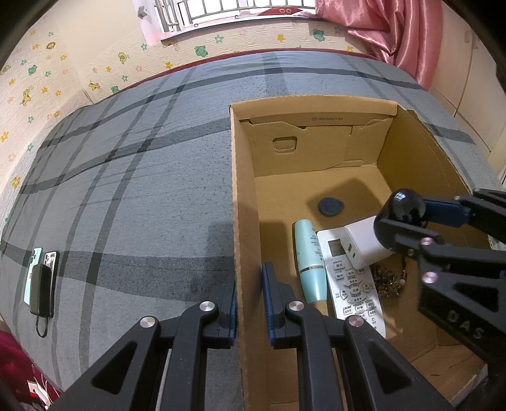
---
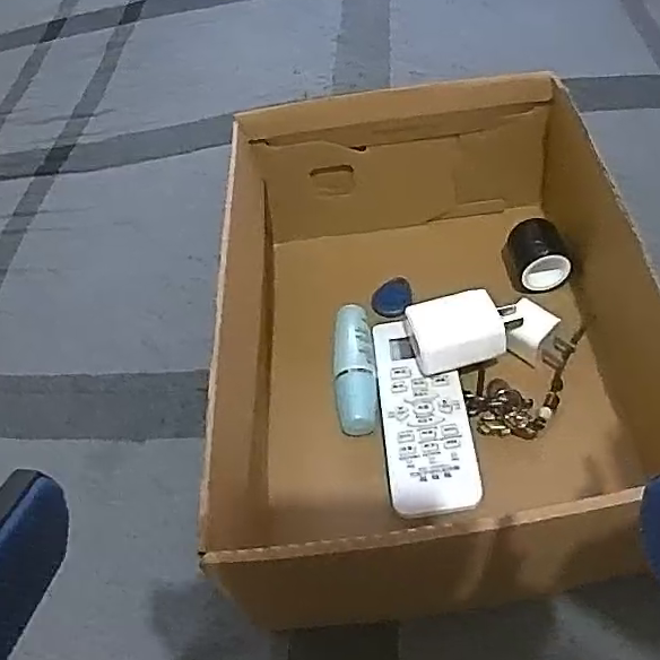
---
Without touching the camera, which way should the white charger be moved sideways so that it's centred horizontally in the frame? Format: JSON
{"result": "left"}
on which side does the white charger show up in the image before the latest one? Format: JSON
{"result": "right"}
